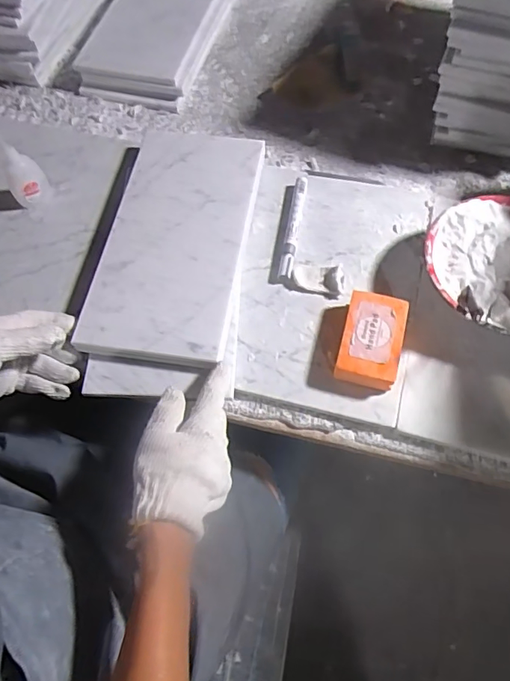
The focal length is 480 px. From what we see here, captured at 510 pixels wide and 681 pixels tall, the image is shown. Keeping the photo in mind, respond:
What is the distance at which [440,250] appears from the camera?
0.51 m

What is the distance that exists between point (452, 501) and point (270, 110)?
0.93m

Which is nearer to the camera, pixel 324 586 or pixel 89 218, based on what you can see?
pixel 89 218

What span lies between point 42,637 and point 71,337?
267 mm

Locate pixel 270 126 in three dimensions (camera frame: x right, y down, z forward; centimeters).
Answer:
(2.1, -29.7, 67.2)

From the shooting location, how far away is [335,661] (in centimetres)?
110.9

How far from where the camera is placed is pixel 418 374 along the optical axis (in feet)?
1.62

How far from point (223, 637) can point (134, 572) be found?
0.12m

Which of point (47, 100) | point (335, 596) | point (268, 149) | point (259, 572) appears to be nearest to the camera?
point (259, 572)

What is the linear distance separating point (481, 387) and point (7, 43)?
0.79 meters

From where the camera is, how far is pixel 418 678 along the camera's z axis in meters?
1.06

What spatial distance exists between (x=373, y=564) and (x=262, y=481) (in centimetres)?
77.7

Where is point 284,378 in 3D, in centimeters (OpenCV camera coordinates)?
(3.1, 3.9, 50.0)

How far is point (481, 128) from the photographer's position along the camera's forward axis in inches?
23.49

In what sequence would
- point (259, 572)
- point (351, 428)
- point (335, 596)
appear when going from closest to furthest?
1. point (351, 428)
2. point (259, 572)
3. point (335, 596)

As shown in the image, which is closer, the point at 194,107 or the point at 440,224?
the point at 440,224

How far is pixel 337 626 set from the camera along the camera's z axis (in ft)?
3.72

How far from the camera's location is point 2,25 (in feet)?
2.26

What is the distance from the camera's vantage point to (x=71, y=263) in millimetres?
576

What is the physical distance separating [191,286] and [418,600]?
99.4 cm

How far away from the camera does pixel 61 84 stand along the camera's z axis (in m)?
0.74

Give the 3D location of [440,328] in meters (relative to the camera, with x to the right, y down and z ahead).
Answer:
(0.197, -0.013, 0.514)

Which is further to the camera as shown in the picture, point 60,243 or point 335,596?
point 335,596
